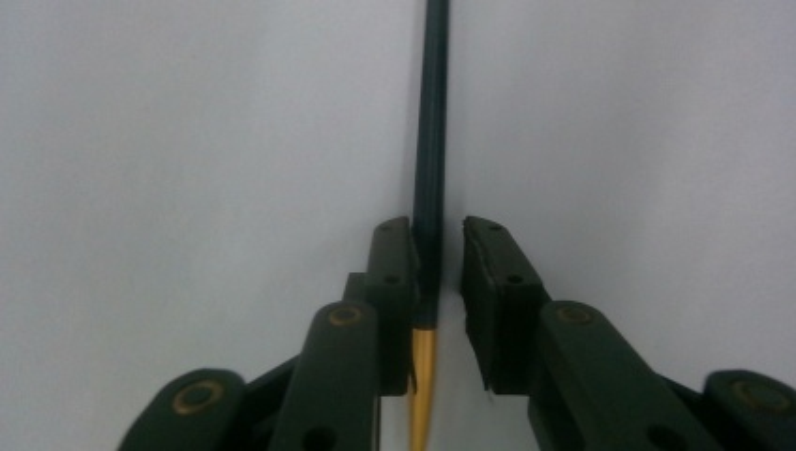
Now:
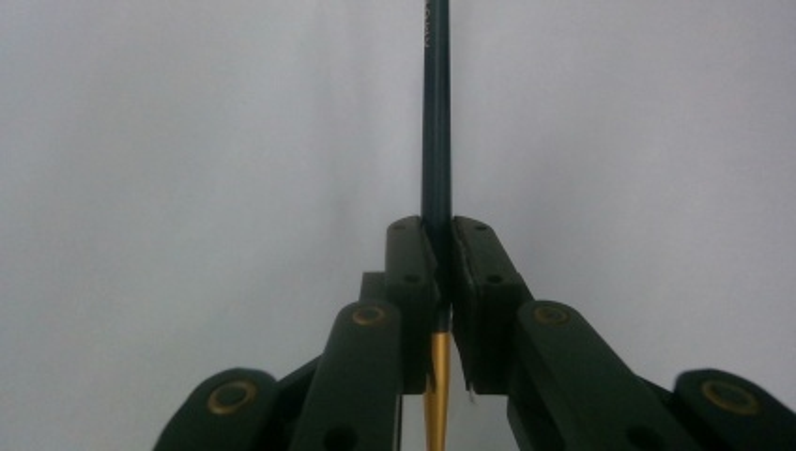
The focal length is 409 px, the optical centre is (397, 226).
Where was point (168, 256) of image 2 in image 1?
[150, 263]
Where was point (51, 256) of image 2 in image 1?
[26, 276]
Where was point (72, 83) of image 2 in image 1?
out of view
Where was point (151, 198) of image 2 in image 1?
[117, 199]
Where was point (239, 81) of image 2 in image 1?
[191, 40]
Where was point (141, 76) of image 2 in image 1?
[72, 48]
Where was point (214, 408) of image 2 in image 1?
on the gripper
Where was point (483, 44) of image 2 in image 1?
out of view
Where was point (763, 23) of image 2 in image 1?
out of view
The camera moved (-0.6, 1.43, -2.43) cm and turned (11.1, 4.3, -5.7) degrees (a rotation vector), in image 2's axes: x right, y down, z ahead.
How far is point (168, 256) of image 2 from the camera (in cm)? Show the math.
Match in image 1: (150, 263)
Lens distortion: small
With the camera's turn undone = (150, 263) rotated by (-11.1, -4.3, 5.7) degrees = (90, 320)
Parallax in x = 90 - 168 = -78 px
Pixels from centre = 90 - 397 = -307 px
Depth = (focal length * move right - pixels from centre * move ahead) / parallax = (409 * (-0.6) - (-307) * (-2.43)) / (-78) = (-245.4 - 746.01) / (-78) = -991.41 / (-78) = 12.7 cm
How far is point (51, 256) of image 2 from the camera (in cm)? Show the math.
Match in image 1: (26, 276)
Lens distortion: small
With the camera's turn undone = (26, 276) rotated by (-11.1, -4.3, 5.7) degrees = (-57, 323)
Parallax in x = -57 - 51 = -108 px
Pixels from centre = -57 - 397 = -454 px
Depth = (focal length * move right - pixels from centre * move ahead) / parallax = (409 * (-0.6) - (-454) * (-2.43)) / (-108) = (-245.4 - 1103.22) / (-108) = -1348.62 / (-108) = 12.5 cm
